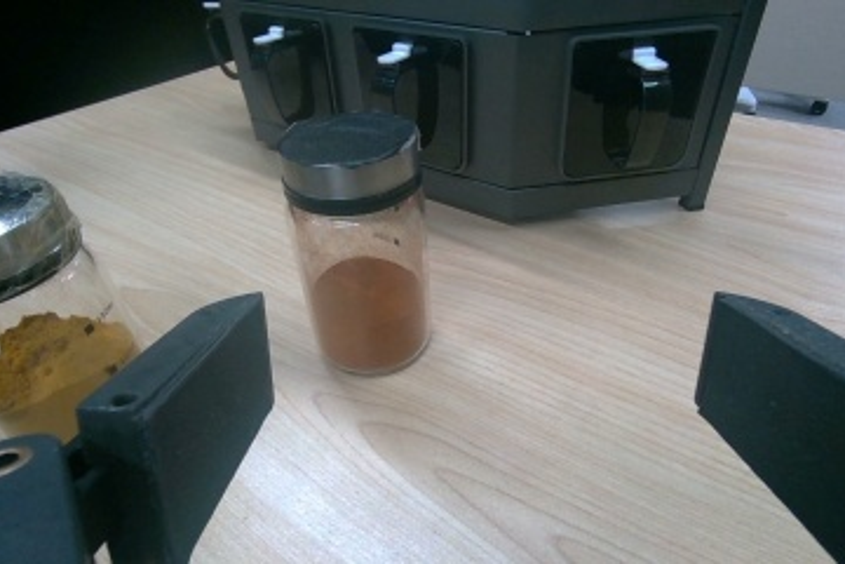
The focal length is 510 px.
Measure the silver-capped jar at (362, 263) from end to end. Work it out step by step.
Actual span ≈ 13.3 cm
Opposite edges: (344, 113), (376, 372)
Span in the image = sqrt((376 - 344)^2 + (372 - 113)^2) = 261 px
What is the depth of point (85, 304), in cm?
21.3
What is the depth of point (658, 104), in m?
0.317
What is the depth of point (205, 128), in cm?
59.3
